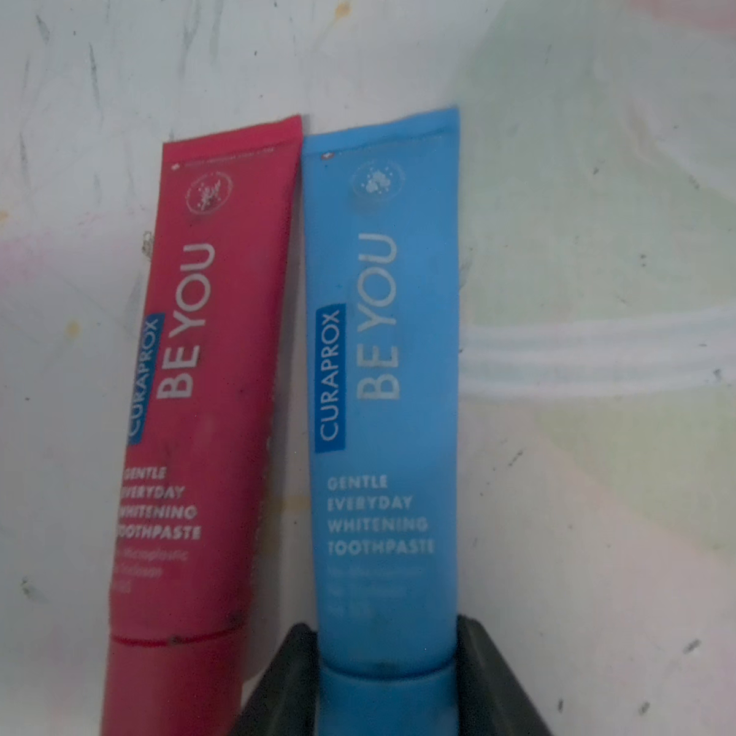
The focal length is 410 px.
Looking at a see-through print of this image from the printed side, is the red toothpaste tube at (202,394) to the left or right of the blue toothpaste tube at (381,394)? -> left
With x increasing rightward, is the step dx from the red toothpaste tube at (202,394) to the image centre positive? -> yes
